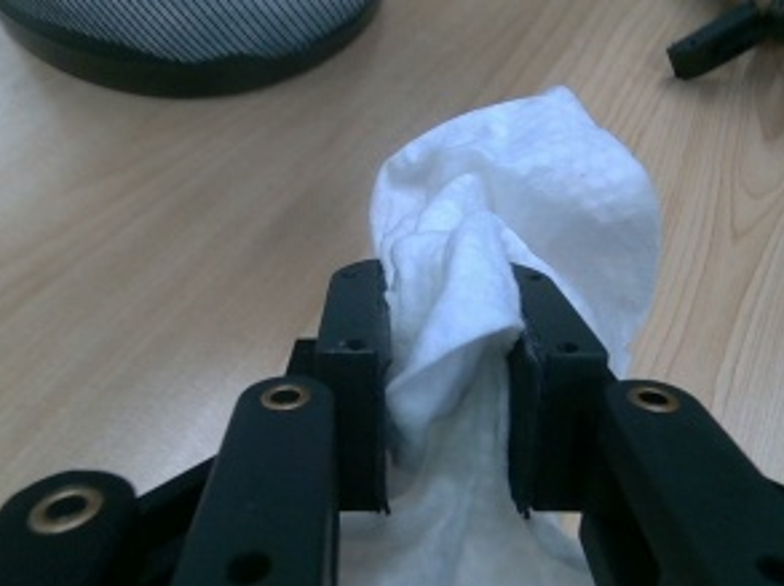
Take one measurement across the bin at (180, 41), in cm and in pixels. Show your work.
Physical span ≈ 13.1 cm
Opposite edges: (28, 49), (341, 49)
Span in the image = 341 - 28 = 313 px
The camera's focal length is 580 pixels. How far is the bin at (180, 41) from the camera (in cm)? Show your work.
Distance = focal length · physical span / span in the image = 580 · 13.1 / 313 = 24.3 cm
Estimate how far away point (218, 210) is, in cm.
22.4
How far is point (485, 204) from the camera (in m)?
0.12
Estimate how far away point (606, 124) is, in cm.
27.7
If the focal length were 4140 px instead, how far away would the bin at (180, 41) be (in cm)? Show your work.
Distance = focal length · physical span / span in the image = 4140 · 13.1 / 313 = 173.3 cm
